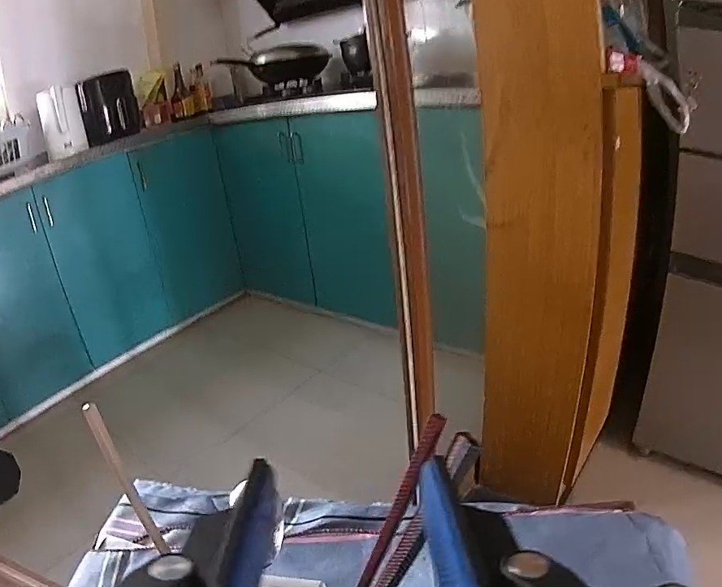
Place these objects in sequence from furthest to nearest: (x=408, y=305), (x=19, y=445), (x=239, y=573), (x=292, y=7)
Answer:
(x=292, y=7), (x=19, y=445), (x=408, y=305), (x=239, y=573)

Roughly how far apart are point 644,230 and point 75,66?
2.20 m

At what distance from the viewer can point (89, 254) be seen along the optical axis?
1.53m

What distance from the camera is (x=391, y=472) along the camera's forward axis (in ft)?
3.64

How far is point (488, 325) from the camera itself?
2.879ft

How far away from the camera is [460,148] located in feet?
2.58

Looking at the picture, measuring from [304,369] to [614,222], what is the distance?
3.529 ft

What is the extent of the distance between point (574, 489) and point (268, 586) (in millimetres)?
926

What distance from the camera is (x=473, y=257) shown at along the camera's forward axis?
2.865ft

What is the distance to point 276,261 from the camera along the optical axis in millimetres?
1903

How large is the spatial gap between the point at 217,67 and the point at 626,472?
7.538 ft

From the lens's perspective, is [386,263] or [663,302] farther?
[386,263]

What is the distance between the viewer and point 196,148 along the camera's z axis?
1786mm

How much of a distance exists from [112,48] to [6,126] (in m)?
0.80

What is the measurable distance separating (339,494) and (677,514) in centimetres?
77.4

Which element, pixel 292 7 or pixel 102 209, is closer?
pixel 102 209

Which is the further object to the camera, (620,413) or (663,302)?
(620,413)

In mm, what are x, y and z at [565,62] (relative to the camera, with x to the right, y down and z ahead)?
(285, -330, 609)

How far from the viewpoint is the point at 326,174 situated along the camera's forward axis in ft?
5.14

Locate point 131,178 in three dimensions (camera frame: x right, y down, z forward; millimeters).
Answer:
(-801, -422, 1600)

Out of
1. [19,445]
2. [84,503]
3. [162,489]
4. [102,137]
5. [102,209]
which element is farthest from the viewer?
[102,137]

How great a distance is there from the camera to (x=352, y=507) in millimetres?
428

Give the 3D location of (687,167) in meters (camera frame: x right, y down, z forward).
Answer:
(0.593, -0.246, 0.754)
